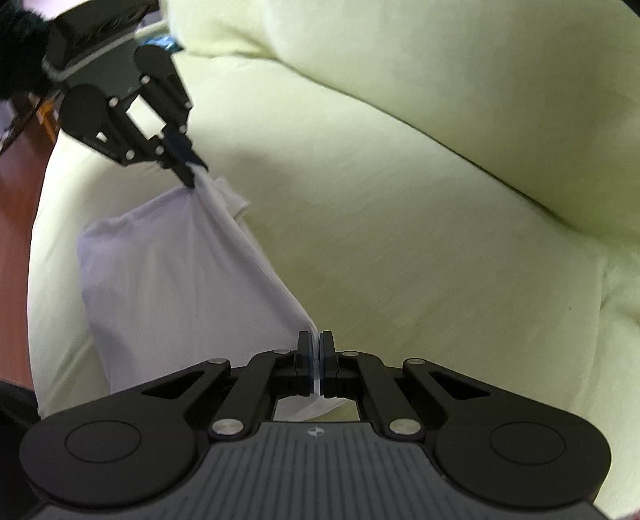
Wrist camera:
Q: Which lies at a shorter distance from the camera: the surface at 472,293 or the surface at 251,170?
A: That would be the surface at 472,293.
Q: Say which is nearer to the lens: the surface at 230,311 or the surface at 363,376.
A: That's the surface at 363,376.
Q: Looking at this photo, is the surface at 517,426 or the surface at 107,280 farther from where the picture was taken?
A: The surface at 107,280 is further away.
